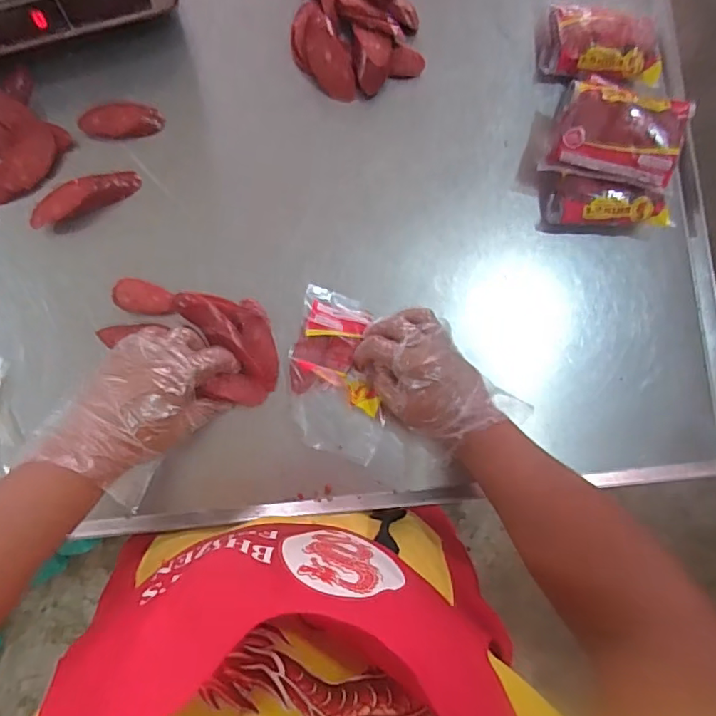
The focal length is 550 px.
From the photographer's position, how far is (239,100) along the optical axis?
690 mm

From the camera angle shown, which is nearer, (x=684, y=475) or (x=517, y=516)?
(x=517, y=516)

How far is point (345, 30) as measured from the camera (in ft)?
2.204

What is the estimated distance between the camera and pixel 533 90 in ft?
2.253

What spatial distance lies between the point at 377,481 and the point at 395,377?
0.138 m

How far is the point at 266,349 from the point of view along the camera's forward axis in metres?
0.625

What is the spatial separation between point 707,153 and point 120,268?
5.773 ft

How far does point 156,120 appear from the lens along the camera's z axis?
658 mm

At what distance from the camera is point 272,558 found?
1.205ft

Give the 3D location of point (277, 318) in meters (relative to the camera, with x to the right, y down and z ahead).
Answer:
(-0.094, -0.047, 0.641)

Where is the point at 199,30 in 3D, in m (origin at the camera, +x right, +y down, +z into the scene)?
(-0.197, -0.405, 0.678)

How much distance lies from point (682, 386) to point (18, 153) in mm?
824

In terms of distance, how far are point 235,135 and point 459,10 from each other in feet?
1.042

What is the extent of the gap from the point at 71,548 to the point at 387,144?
1204 mm

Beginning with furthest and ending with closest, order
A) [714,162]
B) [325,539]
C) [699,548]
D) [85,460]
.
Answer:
[714,162] > [699,548] > [85,460] > [325,539]

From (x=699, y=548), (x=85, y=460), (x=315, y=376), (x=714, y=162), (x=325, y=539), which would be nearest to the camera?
(x=325, y=539)

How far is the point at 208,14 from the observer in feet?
2.221

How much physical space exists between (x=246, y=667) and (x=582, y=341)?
0.528 metres

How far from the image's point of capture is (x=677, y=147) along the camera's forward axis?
598 millimetres

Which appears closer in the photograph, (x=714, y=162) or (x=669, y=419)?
(x=669, y=419)

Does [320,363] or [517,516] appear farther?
[320,363]

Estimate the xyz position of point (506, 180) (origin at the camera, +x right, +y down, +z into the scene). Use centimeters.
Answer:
(18.3, -21.9, 67.6)

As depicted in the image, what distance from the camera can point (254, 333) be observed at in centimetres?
62.2
